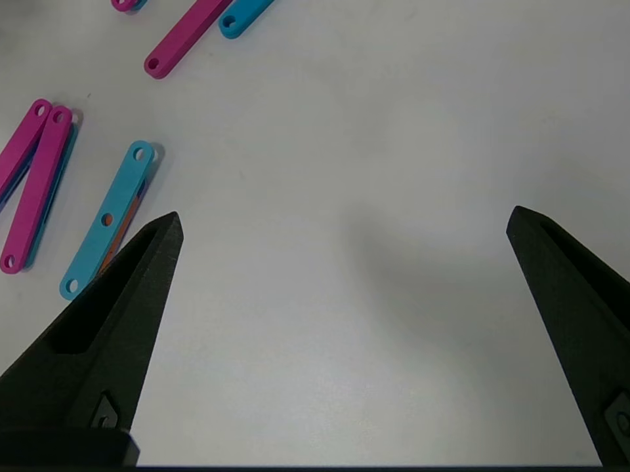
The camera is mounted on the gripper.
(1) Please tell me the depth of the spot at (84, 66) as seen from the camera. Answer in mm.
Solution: 337 millimeters
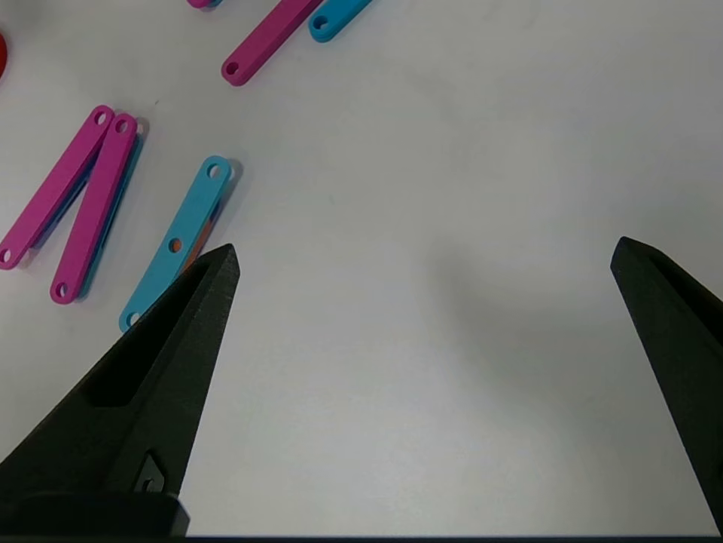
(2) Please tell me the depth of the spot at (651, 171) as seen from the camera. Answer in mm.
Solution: 235 millimeters
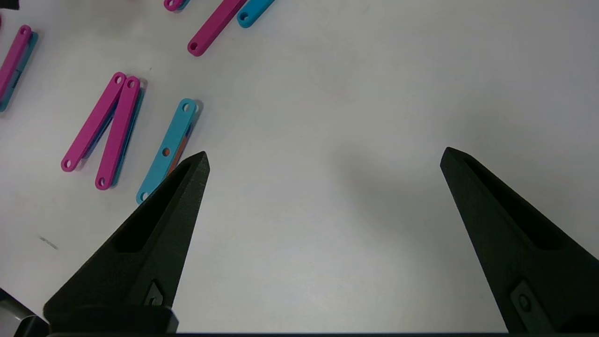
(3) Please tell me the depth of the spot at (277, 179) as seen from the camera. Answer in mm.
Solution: 283 millimeters
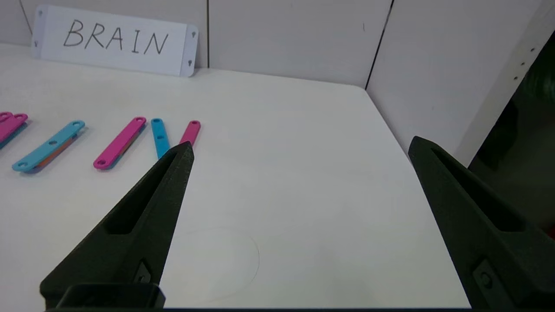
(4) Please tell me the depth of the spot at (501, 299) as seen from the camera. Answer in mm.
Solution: 73 millimeters
